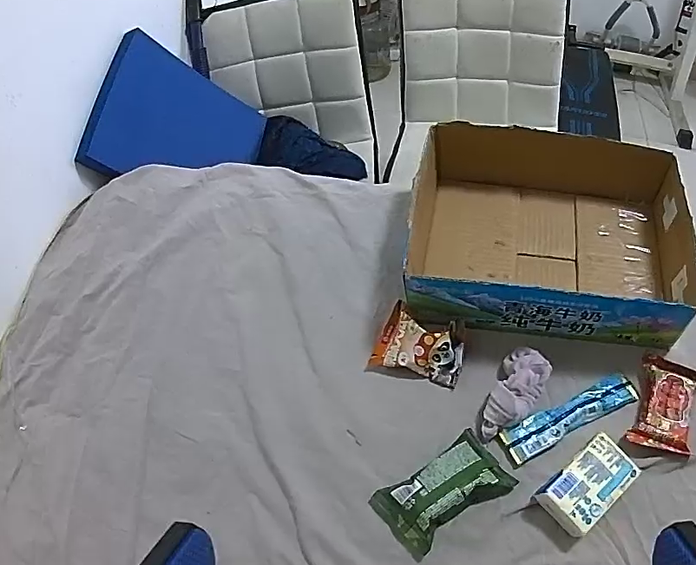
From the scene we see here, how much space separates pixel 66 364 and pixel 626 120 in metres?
2.040

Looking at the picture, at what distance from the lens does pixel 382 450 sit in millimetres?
532

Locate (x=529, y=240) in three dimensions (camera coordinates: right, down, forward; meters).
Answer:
(0.233, -0.058, 0.661)

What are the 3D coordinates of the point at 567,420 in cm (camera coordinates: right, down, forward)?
(23.0, 14.3, 51.1)

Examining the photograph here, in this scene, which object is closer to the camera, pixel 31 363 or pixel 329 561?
pixel 329 561

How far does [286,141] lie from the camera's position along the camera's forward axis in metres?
1.197

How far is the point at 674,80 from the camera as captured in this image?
5.924 ft

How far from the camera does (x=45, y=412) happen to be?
24.18 inches

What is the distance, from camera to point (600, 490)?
433 mm

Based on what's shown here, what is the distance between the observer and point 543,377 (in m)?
0.522

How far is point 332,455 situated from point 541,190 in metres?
0.455

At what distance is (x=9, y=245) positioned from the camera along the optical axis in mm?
705

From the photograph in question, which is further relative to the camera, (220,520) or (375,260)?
(375,260)

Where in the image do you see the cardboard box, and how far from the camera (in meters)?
[552, 230], 0.666 meters

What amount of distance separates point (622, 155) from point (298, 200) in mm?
449

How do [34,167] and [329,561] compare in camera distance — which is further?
[34,167]

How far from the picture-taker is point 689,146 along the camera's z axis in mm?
1719

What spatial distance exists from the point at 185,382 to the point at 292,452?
16.7cm
